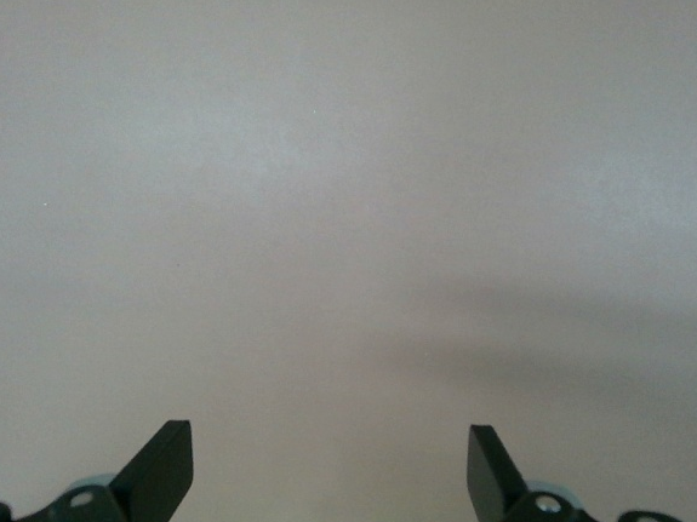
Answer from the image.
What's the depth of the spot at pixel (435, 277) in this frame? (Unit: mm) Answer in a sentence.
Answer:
Looking through the camera, the spot at pixel (435, 277) is about 614 millimetres away.
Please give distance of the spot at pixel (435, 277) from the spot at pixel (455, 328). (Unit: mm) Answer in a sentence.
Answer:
The distance separating the spot at pixel (435, 277) and the spot at pixel (455, 328) is roughly 73 millimetres.
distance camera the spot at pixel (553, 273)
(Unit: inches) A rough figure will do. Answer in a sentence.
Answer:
The estimated depth of the spot at pixel (553, 273) from the camera is 24 inches.
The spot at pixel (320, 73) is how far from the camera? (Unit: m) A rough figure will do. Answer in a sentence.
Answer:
In camera coordinates, the spot at pixel (320, 73) has a depth of 0.60 metres.
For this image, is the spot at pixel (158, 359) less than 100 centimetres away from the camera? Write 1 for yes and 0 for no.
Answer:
1
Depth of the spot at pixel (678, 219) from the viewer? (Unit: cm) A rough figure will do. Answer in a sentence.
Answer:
The camera is separated from the spot at pixel (678, 219) by 58 centimetres.
